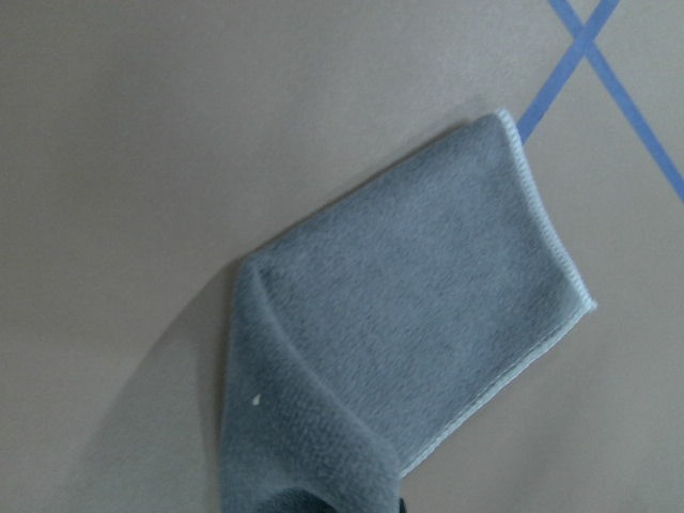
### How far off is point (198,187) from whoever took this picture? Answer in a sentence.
It's roughly 18.7 centimetres from the lens.

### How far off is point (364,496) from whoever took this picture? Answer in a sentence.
It's roughly 15.5 centimetres from the lens.

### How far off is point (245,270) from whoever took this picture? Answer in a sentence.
It's roughly 19.5 centimetres from the lens.

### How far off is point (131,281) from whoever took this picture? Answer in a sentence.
It's roughly 18.1 centimetres from the lens.

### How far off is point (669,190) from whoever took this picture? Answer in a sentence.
It's roughly 29.5 centimetres from the lens.

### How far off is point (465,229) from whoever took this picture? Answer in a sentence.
It's roughly 23.0 centimetres from the lens.

